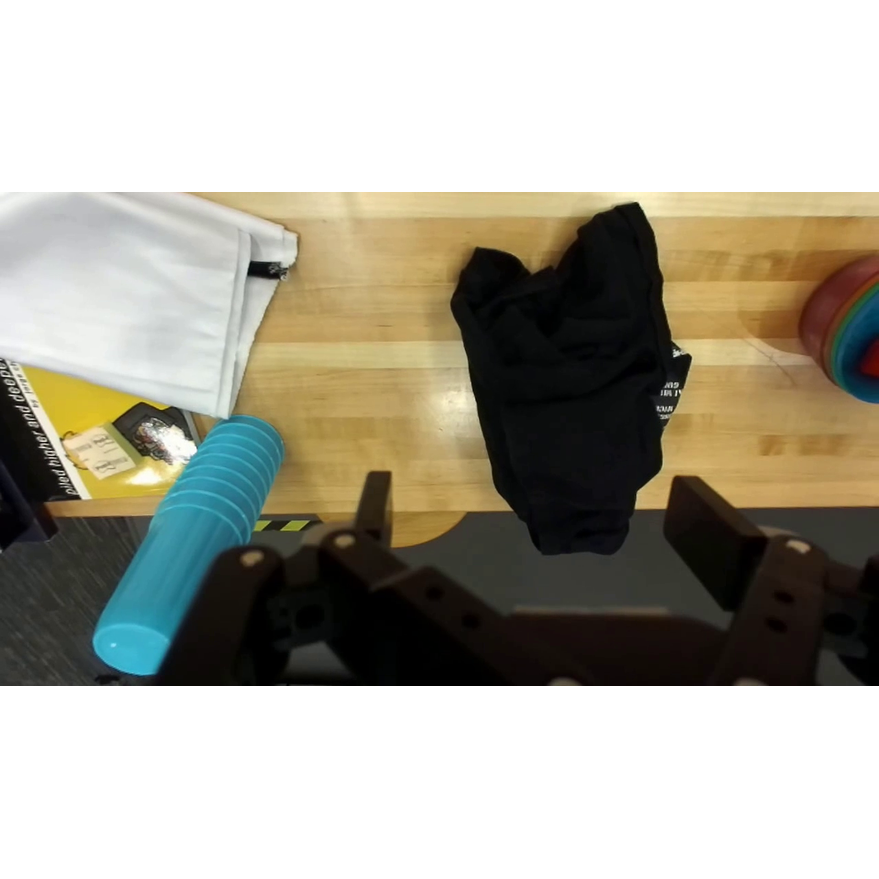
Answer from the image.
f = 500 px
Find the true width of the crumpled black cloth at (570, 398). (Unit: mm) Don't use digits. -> one hundred ninety-four millimetres
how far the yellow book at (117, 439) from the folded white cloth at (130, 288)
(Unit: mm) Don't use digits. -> one hundred sixty-three millimetres
